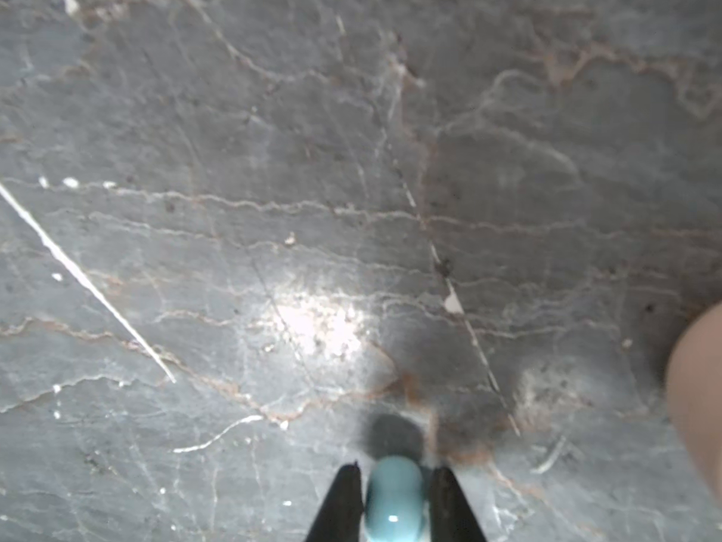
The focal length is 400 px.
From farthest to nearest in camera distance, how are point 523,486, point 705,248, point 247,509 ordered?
point 247,509 > point 523,486 > point 705,248

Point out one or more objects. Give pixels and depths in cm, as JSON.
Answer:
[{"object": "light blue earbud", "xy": [393, 502], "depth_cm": 9.5}]

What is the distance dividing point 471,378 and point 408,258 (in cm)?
3.0

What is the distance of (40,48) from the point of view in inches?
3.43

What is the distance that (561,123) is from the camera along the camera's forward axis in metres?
0.068

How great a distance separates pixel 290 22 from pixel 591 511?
4.83 inches

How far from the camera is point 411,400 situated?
0.318ft

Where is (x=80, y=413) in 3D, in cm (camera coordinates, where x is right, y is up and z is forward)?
(-8.0, -3.9, 12.6)

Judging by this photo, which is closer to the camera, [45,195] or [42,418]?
[45,195]

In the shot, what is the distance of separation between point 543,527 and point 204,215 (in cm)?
11.1

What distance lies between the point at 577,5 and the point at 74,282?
12.4cm

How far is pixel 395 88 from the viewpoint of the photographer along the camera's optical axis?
2.86 inches

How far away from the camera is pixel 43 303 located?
0.372 feet

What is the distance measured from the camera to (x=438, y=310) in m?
0.087

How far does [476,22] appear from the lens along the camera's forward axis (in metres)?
0.066

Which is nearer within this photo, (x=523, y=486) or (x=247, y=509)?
(x=523, y=486)

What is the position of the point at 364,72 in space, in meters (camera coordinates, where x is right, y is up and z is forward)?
(0.001, 0.034, 0.073)

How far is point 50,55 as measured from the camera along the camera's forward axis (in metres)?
0.087
